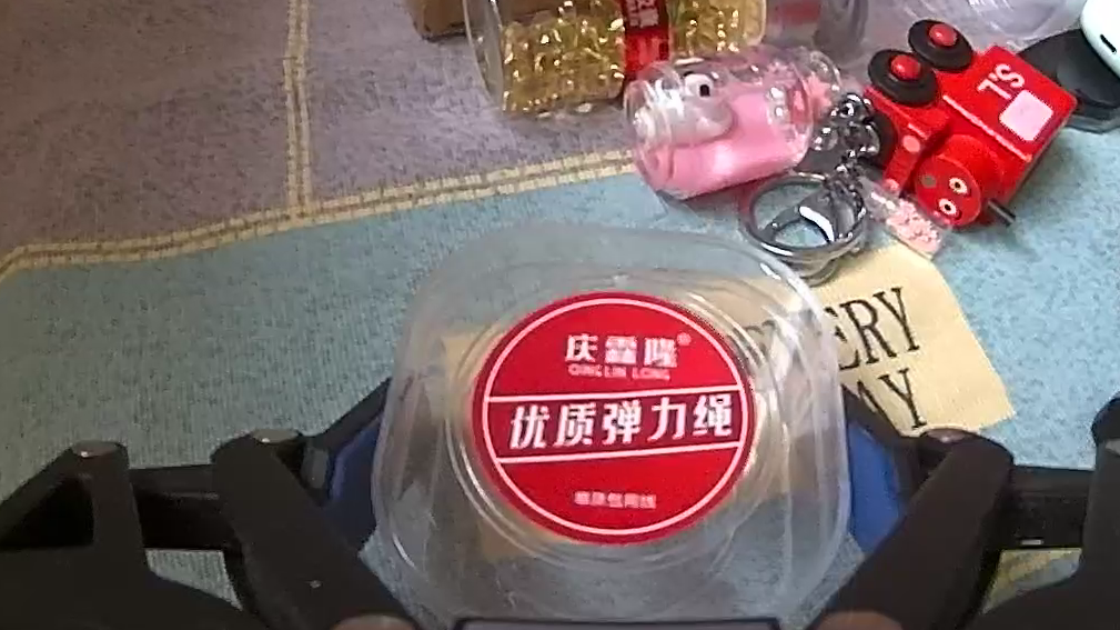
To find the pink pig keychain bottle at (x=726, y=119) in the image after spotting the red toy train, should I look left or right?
left
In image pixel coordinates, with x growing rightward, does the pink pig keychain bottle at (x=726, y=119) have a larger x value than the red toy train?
no
